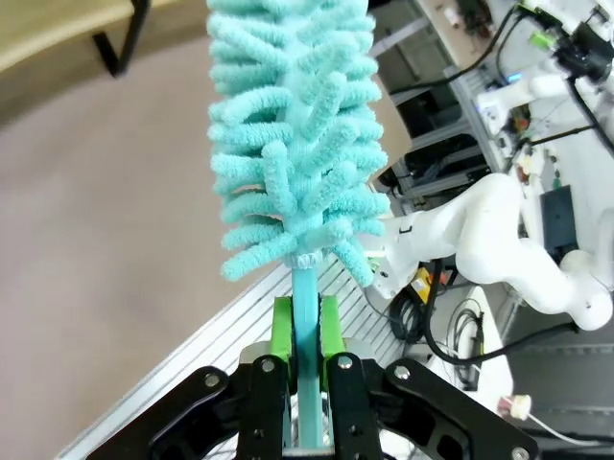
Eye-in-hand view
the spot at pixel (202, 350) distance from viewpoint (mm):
612
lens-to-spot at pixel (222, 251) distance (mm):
524
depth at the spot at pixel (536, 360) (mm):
2504
